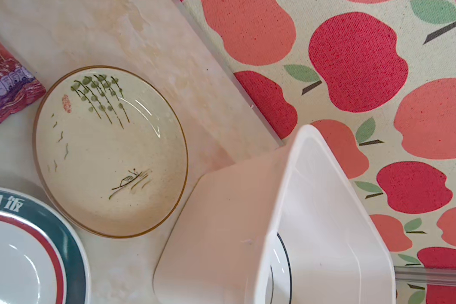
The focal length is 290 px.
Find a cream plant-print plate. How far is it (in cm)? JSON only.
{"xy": [108, 135], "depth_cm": 33.2}
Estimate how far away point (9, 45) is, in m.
0.281
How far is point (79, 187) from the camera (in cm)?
29.9
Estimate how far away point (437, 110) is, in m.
0.506
